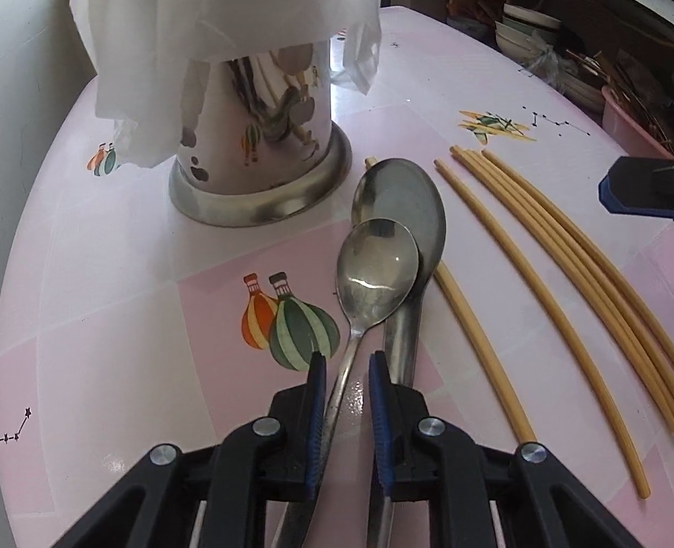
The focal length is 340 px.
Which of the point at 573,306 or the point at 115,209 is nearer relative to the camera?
the point at 573,306

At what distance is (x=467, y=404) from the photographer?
0.411ft

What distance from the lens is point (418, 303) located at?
0.143 metres

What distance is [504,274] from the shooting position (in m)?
0.159

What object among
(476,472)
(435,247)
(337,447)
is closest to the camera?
(476,472)

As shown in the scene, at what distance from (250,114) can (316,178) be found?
0.193 ft

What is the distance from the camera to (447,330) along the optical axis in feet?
0.471

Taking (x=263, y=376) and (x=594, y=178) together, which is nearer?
(x=263, y=376)

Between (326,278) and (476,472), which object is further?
(326,278)

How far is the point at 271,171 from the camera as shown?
0.536ft

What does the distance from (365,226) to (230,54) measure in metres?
0.090

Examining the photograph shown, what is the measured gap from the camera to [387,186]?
151mm

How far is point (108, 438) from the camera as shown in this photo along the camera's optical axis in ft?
0.367

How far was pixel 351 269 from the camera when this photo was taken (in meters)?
0.142

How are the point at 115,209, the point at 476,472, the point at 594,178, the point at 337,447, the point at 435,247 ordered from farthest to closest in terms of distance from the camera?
the point at 594,178
the point at 115,209
the point at 435,247
the point at 337,447
the point at 476,472

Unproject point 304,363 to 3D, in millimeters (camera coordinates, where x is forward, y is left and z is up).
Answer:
(136, 13, -37)

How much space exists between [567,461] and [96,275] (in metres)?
0.264

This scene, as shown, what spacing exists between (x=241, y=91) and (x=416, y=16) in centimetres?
50.0

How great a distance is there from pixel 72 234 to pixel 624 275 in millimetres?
373

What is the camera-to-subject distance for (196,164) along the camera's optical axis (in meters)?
0.155

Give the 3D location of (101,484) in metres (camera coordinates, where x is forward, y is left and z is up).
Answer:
(0.099, 0.107, -0.093)

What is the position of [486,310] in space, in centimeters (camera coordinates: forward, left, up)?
(14.9, -7.2, -1.7)

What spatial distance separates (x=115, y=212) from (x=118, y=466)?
157mm
